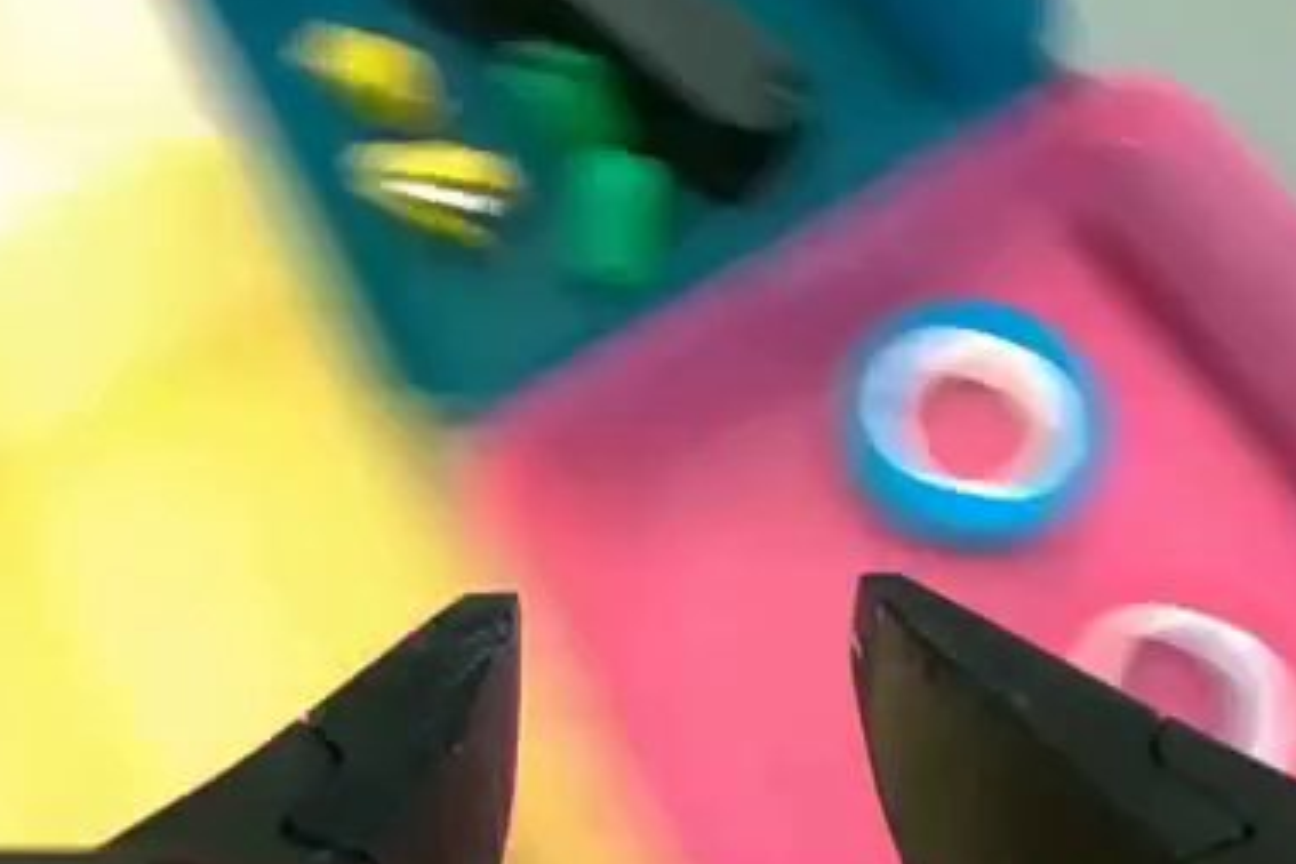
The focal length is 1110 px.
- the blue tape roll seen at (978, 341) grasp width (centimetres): 6
